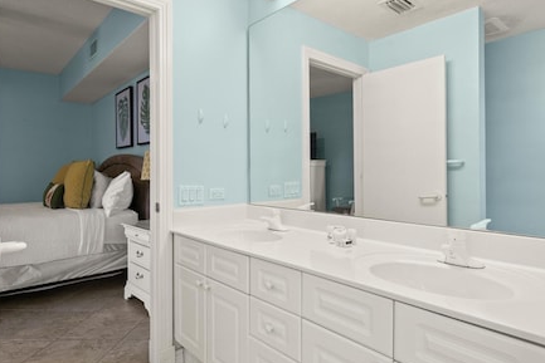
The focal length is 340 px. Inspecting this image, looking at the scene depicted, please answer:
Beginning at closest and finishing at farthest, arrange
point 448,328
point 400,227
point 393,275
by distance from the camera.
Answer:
point 448,328 < point 393,275 < point 400,227

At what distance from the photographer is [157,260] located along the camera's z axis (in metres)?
1.98

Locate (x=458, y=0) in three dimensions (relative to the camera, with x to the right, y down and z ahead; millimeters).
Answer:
(755, -735, 1330)

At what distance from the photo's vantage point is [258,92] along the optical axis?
89.6 inches

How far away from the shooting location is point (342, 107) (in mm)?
1793

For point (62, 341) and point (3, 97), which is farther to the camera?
point (3, 97)

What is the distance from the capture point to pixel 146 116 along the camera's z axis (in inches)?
150

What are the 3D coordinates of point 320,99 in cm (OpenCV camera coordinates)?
(27, -46, 190)

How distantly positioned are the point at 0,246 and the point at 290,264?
845 millimetres

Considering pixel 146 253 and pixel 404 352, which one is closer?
pixel 404 352

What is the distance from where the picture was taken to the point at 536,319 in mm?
759

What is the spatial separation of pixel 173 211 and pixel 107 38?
2.07 meters

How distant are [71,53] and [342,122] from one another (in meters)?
3.94

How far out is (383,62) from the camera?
158 centimetres

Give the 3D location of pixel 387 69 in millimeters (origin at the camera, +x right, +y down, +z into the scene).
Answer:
(538, -526, 1565)

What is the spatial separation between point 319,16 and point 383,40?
48 centimetres

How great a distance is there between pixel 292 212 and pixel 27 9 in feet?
9.76

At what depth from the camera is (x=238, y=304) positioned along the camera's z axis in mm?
1501

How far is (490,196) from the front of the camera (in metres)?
1.26

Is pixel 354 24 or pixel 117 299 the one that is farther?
pixel 117 299

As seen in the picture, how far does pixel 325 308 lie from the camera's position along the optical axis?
113 cm

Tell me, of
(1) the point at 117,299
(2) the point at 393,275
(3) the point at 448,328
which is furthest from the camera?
(1) the point at 117,299

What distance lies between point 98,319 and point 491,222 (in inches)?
108
